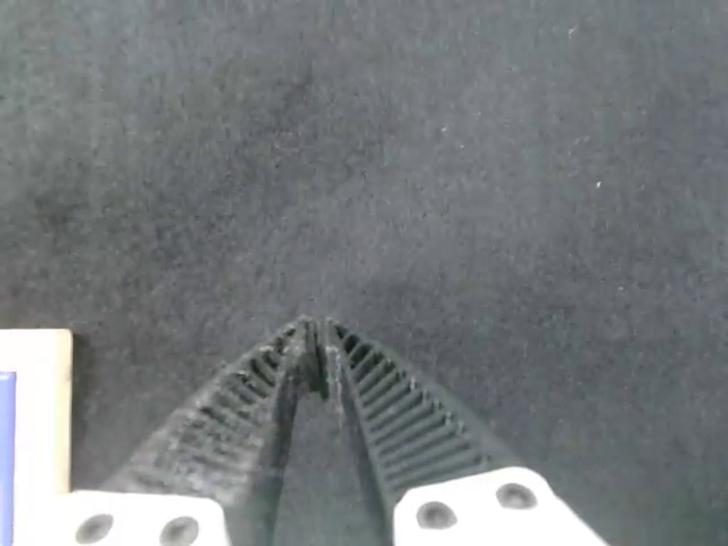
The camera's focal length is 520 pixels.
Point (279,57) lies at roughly 15.5 centimetres from the camera.
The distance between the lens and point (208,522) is 6.9 centimetres.
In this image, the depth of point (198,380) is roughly 14.6 centimetres.
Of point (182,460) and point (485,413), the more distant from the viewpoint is point (485,413).
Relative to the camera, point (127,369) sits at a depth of 14.6 centimetres.
